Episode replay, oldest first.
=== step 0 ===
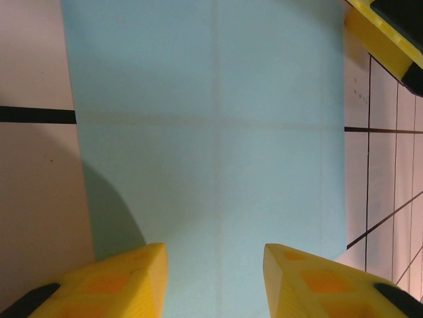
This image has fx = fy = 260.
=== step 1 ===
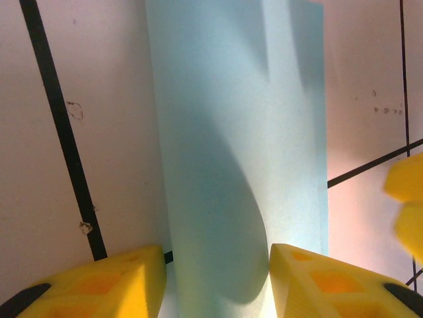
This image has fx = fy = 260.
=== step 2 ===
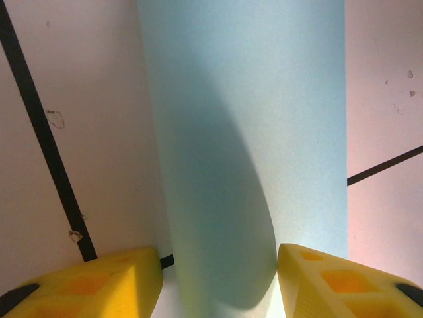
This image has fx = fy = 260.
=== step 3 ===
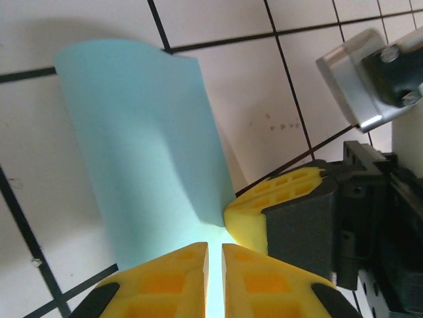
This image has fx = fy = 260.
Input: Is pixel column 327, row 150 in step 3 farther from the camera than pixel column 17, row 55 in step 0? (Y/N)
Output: Y
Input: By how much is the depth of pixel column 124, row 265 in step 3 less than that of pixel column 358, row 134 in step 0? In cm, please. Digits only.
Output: 9.3
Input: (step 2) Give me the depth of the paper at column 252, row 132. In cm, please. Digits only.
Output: 9.8
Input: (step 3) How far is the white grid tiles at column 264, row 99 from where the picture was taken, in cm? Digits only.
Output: 19.6
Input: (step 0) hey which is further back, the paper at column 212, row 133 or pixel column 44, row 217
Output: paper at column 212, row 133
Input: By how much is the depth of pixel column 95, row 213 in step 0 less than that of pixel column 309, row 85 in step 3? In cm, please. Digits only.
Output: 14.6
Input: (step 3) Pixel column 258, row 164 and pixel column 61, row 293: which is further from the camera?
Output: pixel column 258, row 164
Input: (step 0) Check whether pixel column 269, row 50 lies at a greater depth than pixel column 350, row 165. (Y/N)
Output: N
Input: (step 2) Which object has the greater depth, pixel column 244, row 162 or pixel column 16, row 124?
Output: pixel column 244, row 162
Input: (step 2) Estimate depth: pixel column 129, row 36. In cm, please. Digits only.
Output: 7.8
